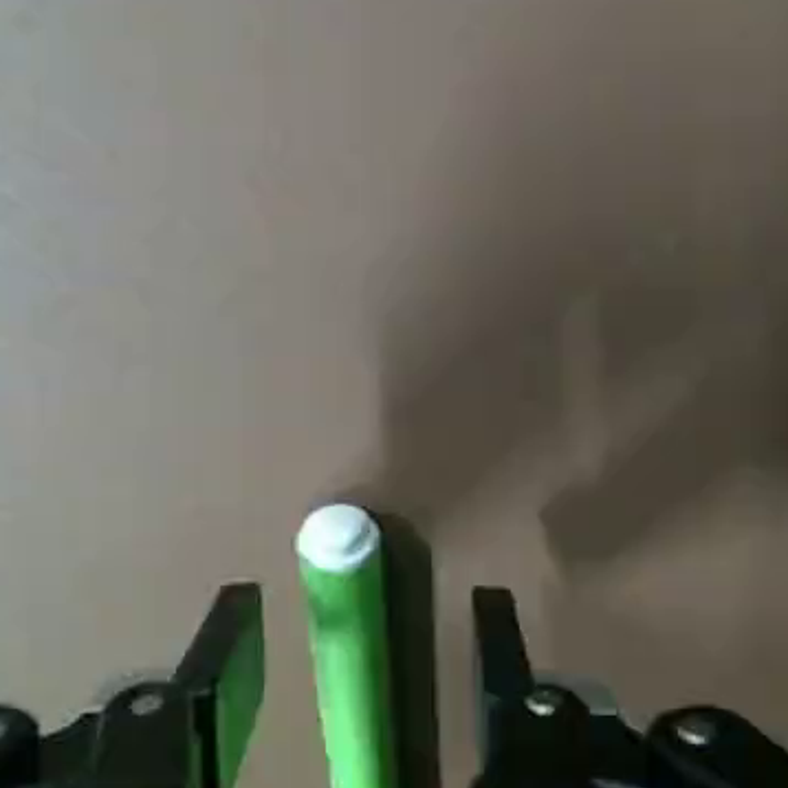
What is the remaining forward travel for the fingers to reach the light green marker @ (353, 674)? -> 1.0 cm
